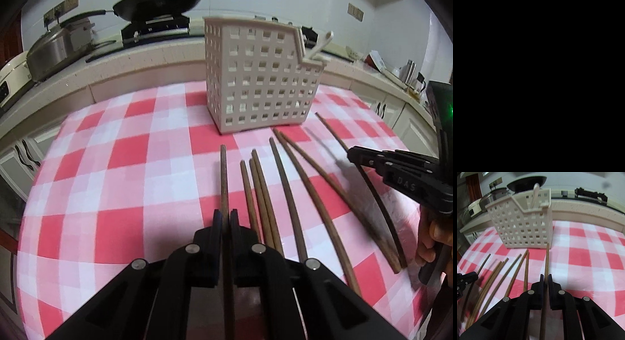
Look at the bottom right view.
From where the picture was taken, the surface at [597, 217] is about 23.7 cm away.
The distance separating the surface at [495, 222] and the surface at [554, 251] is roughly 17.2 cm.
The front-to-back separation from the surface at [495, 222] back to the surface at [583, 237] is 6.1 cm.
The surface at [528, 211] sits 13.4 cm from the camera.
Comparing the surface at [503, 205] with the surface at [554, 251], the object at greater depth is the surface at [554, 251].
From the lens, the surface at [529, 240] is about 19.6 cm away.
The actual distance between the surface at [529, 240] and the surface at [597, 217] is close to 28.5 cm.
